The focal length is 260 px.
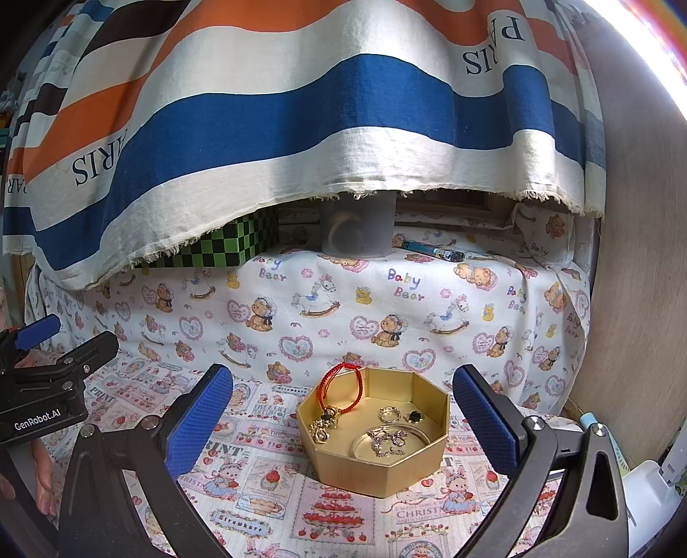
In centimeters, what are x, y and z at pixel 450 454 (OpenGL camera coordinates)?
(8.9, -13.8, -17.6)

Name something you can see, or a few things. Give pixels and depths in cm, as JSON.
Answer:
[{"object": "gold octagonal box", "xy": [378, 434], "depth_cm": 20.7}, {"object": "bench", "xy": [266, 507], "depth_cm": 13.1}]

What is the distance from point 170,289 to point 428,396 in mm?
298

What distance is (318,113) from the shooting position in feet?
0.588

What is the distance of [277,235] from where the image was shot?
33.8 cm

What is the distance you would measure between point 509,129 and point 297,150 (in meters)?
0.198

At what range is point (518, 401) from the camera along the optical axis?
241 mm

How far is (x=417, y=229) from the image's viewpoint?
33.3 centimetres

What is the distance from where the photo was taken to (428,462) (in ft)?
0.492

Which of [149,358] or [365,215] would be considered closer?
[365,215]

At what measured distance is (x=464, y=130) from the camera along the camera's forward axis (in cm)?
21.9

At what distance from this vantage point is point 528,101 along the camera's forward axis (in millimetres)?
132

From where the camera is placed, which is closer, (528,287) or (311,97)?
(311,97)

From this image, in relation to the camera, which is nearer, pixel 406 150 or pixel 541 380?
pixel 406 150

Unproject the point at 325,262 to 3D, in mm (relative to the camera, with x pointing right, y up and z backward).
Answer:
(-17, 25, -244)

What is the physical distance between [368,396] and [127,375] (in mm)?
312

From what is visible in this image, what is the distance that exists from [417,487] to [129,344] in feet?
1.324

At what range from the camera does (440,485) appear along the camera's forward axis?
14.5 centimetres
